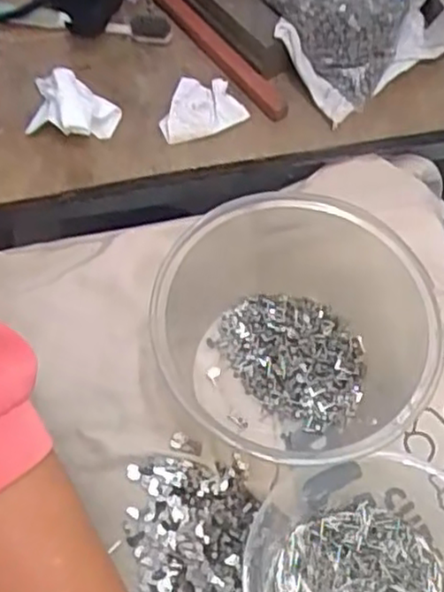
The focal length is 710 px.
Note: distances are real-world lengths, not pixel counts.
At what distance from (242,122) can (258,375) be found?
162 millimetres

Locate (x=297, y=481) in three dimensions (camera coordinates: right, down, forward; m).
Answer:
(0.040, 0.099, 0.377)

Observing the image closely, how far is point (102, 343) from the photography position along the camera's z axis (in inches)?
16.06

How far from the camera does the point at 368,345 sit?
16.31 inches

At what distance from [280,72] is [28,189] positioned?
0.177 meters

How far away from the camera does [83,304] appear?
0.420 meters

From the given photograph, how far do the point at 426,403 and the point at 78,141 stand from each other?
0.262 meters

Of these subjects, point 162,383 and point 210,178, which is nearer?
point 162,383

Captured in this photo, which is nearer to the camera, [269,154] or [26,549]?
[26,549]

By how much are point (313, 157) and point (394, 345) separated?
133 millimetres

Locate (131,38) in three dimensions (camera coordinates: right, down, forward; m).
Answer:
(-0.061, -0.174, 0.477)

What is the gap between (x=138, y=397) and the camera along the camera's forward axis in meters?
0.395

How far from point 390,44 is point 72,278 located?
253 millimetres

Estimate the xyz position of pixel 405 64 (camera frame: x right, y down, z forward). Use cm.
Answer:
(12.3, -15.6, 47.0)

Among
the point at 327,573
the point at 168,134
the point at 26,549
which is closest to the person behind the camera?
the point at 26,549

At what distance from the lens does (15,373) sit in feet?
0.960

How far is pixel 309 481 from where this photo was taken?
1.239ft

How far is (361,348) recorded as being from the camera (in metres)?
0.416

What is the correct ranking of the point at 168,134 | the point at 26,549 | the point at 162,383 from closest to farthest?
the point at 26,549 < the point at 162,383 < the point at 168,134

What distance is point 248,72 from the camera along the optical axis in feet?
1.510

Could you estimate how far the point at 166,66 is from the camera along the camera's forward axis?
1.540 feet

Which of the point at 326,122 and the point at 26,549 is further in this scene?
the point at 326,122

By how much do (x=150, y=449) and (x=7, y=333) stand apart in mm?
116
